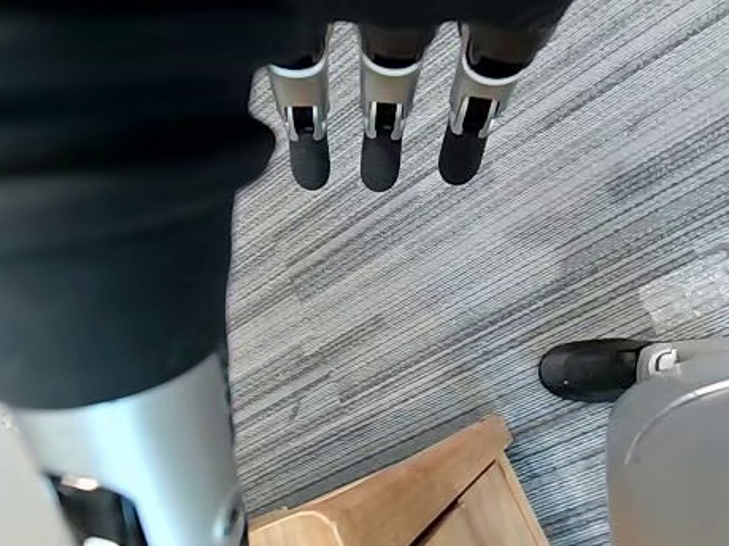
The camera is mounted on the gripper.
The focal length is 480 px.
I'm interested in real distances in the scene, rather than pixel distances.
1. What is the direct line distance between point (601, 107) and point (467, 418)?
From point (601, 107) to point (467, 418) it is 43.1 cm.
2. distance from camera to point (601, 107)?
Point (601, 107) sits 62.3 cm from the camera.
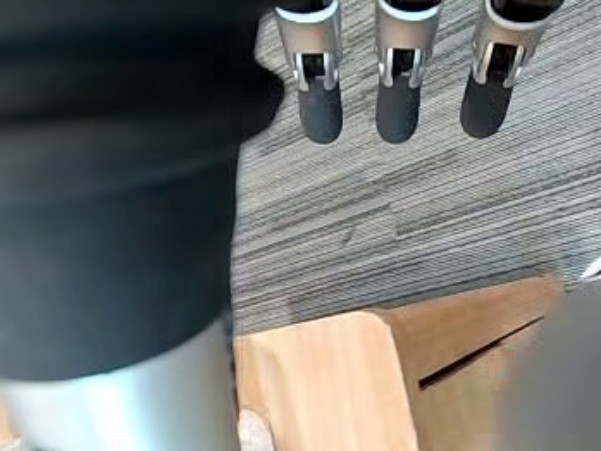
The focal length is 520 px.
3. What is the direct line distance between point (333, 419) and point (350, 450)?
From point (333, 419) to point (350, 450) it is 1.6 cm.
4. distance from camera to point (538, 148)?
Point (538, 148) sits 61.9 cm from the camera.
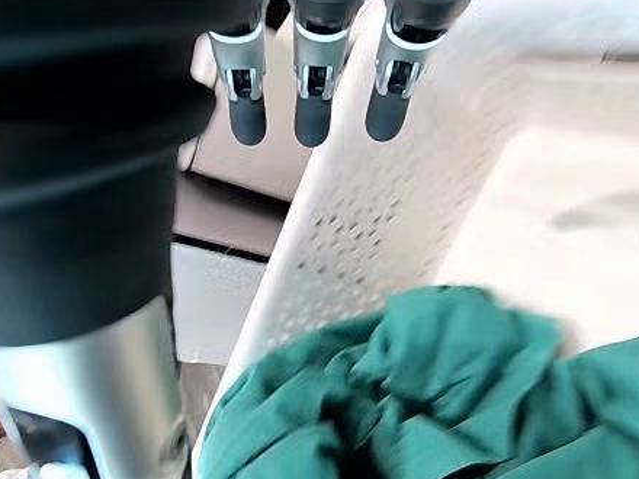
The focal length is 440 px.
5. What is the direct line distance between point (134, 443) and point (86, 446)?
From point (134, 443) to point (86, 446) it is 0.8 cm.
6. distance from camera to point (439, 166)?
Point (439, 166) sits 30.3 cm from the camera.
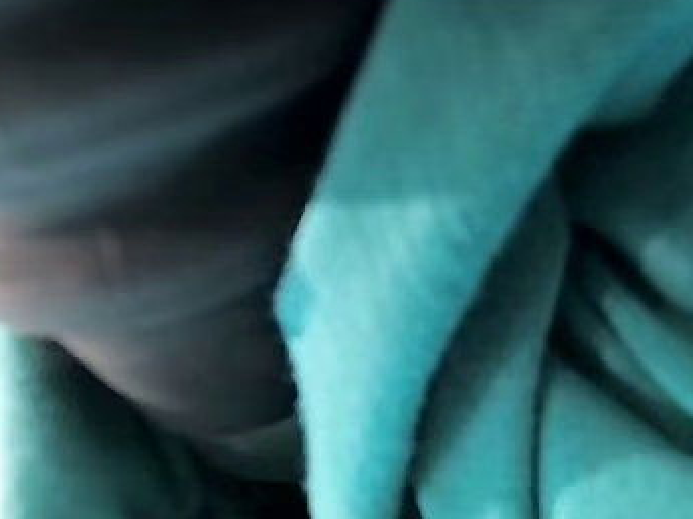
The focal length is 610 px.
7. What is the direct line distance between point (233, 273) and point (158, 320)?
From point (233, 273) to point (158, 320) it is 1.0 cm.
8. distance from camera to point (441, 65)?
Point (441, 65) sits 4.9 cm from the camera.
